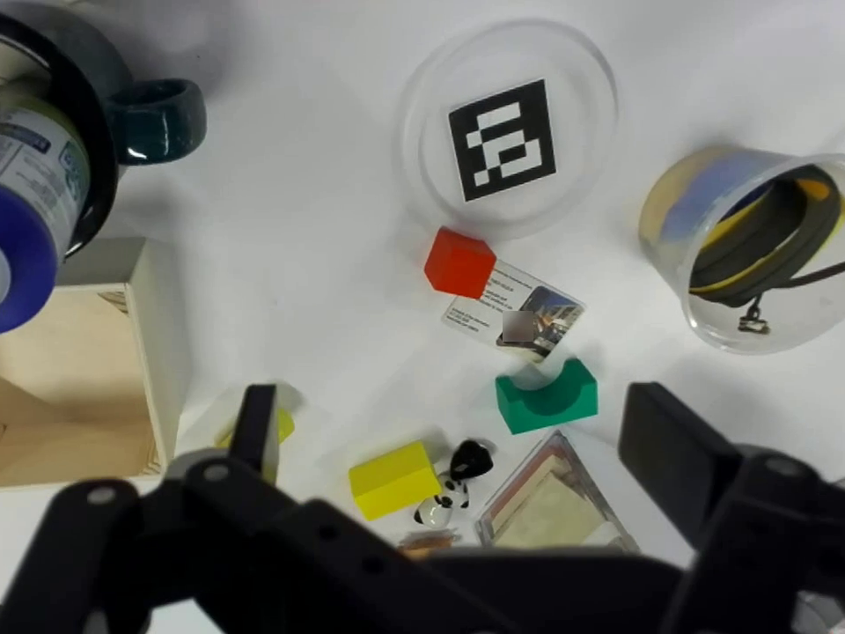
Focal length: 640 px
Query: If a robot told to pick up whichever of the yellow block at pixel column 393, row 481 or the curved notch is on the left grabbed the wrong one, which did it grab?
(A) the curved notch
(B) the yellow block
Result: (A)
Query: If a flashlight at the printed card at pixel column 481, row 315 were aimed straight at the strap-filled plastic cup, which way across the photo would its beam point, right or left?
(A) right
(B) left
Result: (A)
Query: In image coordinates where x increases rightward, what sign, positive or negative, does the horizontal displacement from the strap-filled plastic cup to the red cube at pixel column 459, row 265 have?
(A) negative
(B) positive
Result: (A)
